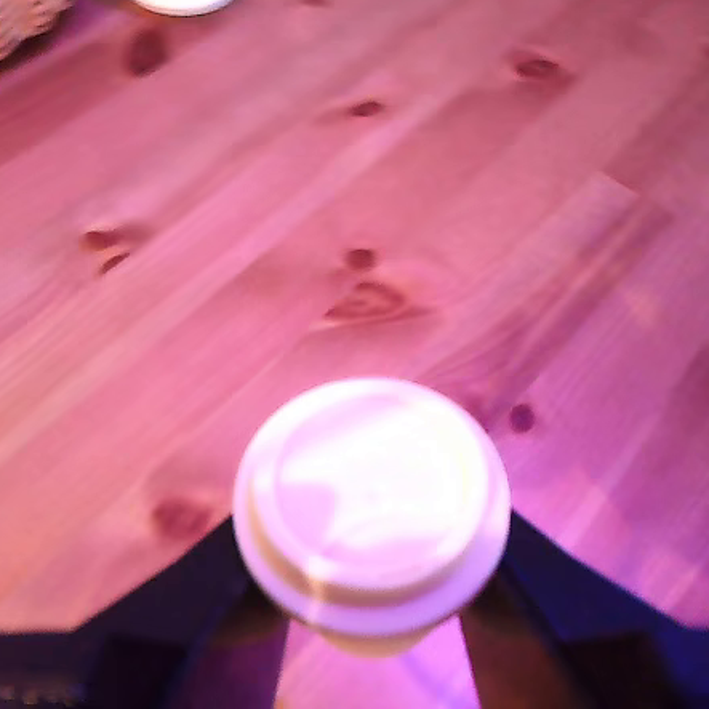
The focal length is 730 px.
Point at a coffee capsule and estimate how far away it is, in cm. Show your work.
Position in the image: (372, 509)
Opposite edges: (277, 601), (465, 413)
Size in the image = sqrt((465 - 277)**2 + (601 - 413)**2) = 266 px
Physical size ~ 3.2 cm
Distance = focal length * physical size / size in the image = 730 * 3.2 / 266 = 8.8 cm
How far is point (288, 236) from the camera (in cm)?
36.9
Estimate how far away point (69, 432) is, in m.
0.31
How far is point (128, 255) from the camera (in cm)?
36.0
